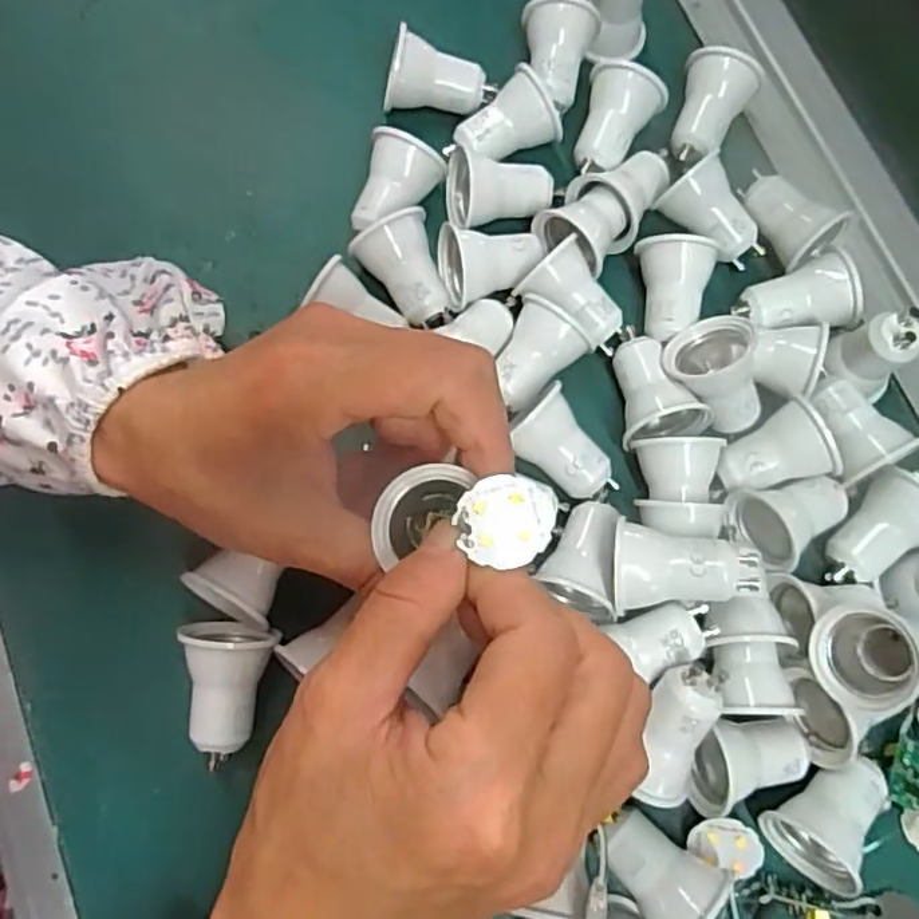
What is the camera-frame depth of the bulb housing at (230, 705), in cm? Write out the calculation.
Opposite edges: (213, 621), (213, 770)
Real span parallel to the image plane ~ 5.2 cm
Apparent span = 770 - 621 = 149 px
Focal length ~ 750 px
Depth = focal length * real span / apparent span = 750 * 5.2 / 149 = 26.2 cm
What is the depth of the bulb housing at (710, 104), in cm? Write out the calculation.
Opposite edges: (712, 45), (688, 161)
Real span parallel to the image plane ~ 5.1 cm
Apparent span = sqrt((712 - 688)**2 + (161 - 45)**2) = 118 px
Depth = focal length * real span / apparent span = 750 * 5.1 / 118 = 32.4 cm
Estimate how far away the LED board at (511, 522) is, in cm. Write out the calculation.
Opposite edges: (451, 522), (556, 522)
Real span parallel to the image plane ~ 2.6 cm
Apparent span = 556 - 451 = 105 px
Depth = focal length * real span / apparent span = 750 * 2.6 / 105 = 18.6 cm
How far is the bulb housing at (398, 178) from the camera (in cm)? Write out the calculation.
Opposite edges: (387, 126), (359, 231)
Real span parallel to the image plane ~ 4.4 cm
Apparent span = sqrt((387 - 359)**2 + (231 - 126)**2) = 109 px
Depth = focal length * real span / apparent span = 750 * 4.4 / 109 = 30.3 cm
